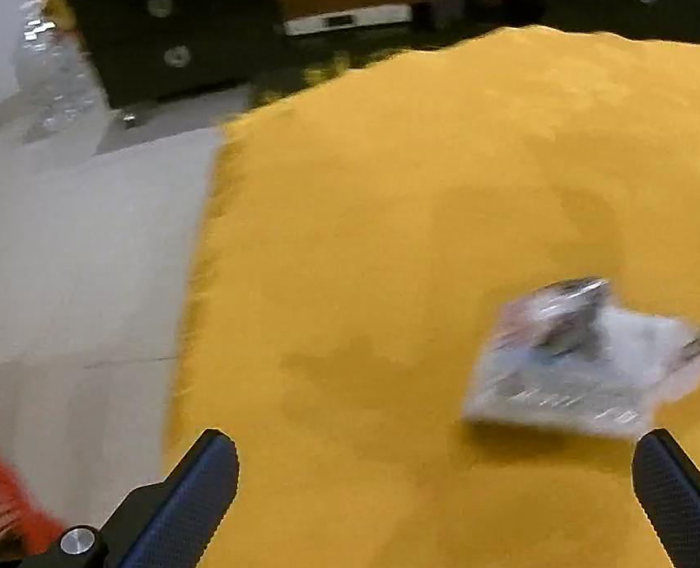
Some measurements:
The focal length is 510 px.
distant one of the spot at 156,87, the spot at 76,457: The spot at 156,87.
farther one between the spot at 633,179 and the spot at 176,258: The spot at 176,258.
the spot at 360,331 z distance from camera: 0.227 m.
measured distance the spot at 99,402 to the spot at 633,179: 0.761 m.
which farther the spot at 343,235 or the spot at 99,402: The spot at 99,402.
the spot at 76,457–the spot at 360,331 distance: 0.650 m.
